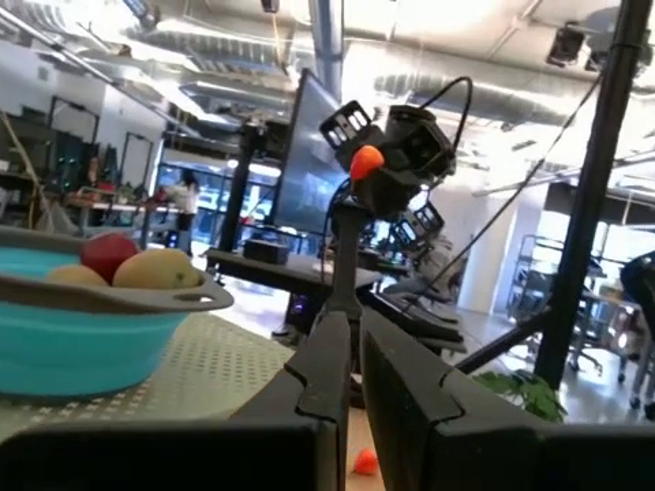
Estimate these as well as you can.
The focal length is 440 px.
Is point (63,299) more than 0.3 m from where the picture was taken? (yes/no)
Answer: No.
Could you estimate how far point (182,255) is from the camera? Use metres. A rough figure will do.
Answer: Approximately 0.33 m.
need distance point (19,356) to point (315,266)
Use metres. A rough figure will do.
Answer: Approximately 1.18 m.
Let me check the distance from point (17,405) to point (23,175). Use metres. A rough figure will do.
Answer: Approximately 4.94 m.
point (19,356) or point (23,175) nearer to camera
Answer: Point (19,356).
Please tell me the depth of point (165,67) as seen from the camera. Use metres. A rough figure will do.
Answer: Approximately 5.41 m.
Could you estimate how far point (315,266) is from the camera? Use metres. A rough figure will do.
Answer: Approximately 1.40 m.
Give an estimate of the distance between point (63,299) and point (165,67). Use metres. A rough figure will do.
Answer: Approximately 5.97 m.
